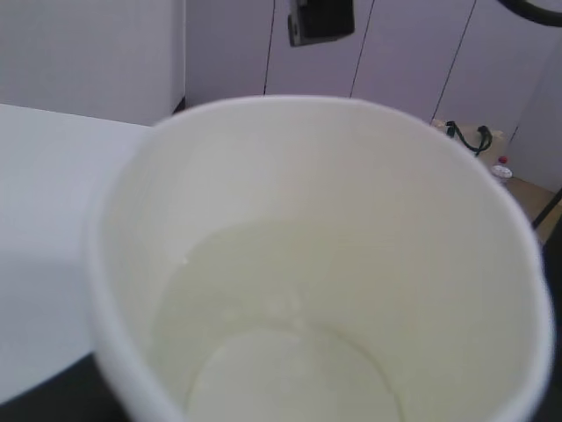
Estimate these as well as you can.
farthest of the spot at pixel (113, 29) and the spot at pixel (536, 101): spot at pixel (536, 101)
distance from camera to the spot at pixel (14, 297) (centimetres): 25.9
the spot at pixel (35, 380) camera distance (centimetres): 22.0
the spot at pixel (54, 33) or the spot at pixel (399, 28) farther away: spot at pixel (399, 28)
viewer distance to the spot at pixel (522, 137) (centimetres): 199.5
distance between the spot at pixel (399, 28) and the spot at pixel (35, 380) (centimetres): 176.6
